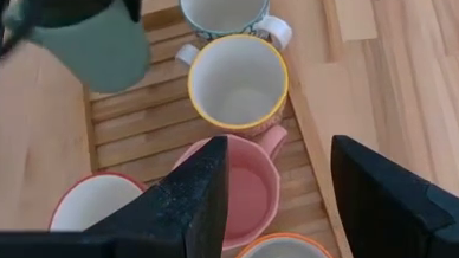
To slide the pink mug at pixel (246, 193) horizontally in the image until it touches the white mug at pixel (102, 193), which way does the pink mug at pixel (246, 193) move, left or right? Answer: left
If someone at the camera is told to take the leftmost of the two, which do they pick, the white mug at pixel (102, 193) or the orange-patterned mug at pixel (239, 82)? Answer: the white mug
